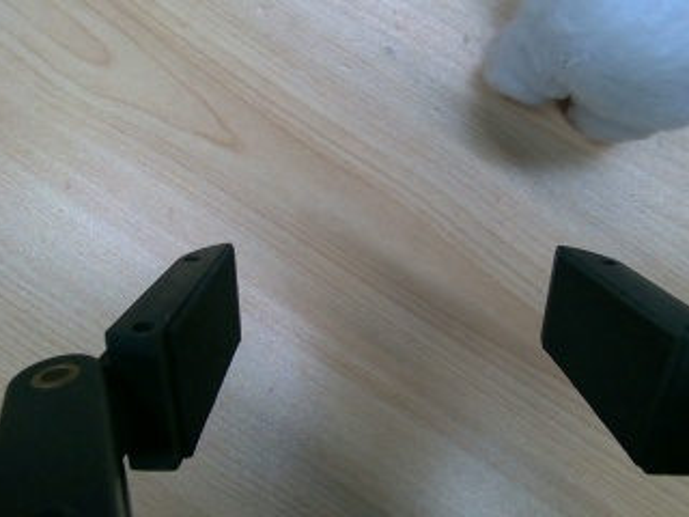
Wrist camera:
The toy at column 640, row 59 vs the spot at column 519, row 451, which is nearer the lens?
toy at column 640, row 59
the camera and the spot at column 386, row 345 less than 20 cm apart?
Yep
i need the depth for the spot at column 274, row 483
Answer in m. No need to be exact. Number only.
0.14
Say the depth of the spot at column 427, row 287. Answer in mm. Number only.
140
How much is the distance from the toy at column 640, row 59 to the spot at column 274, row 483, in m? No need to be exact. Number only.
0.15
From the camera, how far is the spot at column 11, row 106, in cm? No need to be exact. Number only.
15
